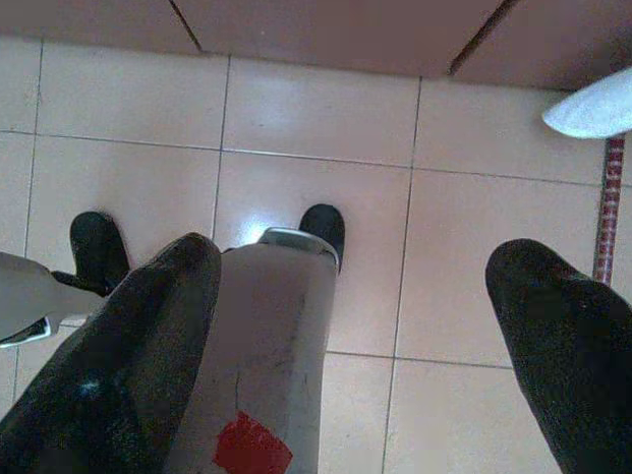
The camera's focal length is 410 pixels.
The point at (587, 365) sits 6.5 centimetres from the camera.
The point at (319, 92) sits 60.1 centimetres from the camera.
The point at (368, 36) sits 48.6 centimetres from the camera.
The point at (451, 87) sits 60.1 centimetres from the camera.
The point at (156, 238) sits 61.8 centimetres from the camera.
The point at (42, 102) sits 60.1 centimetres from the camera.
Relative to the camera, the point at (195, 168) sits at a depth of 61.1 centimetres.
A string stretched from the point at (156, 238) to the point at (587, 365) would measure 62.2 centimetres.
